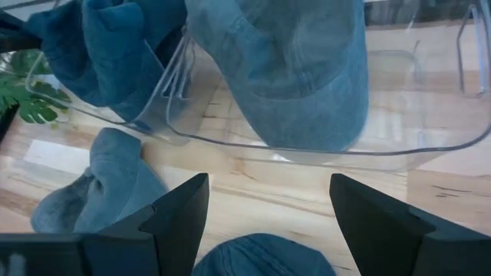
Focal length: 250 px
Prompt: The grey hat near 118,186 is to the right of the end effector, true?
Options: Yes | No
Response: No

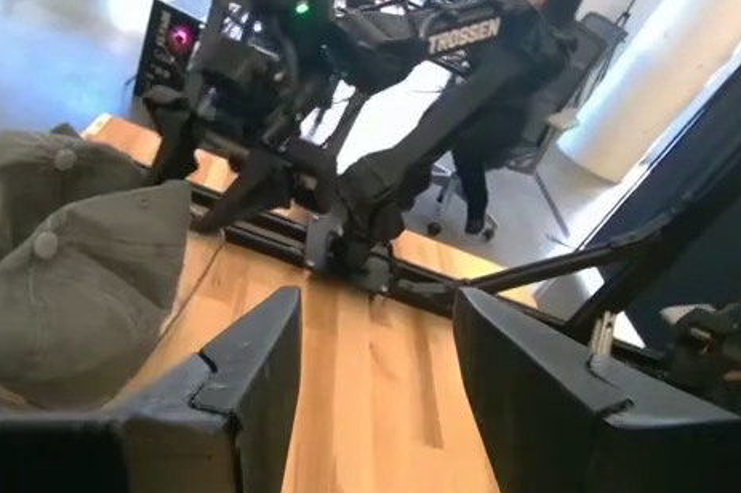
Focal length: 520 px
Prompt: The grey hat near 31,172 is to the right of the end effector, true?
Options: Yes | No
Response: No

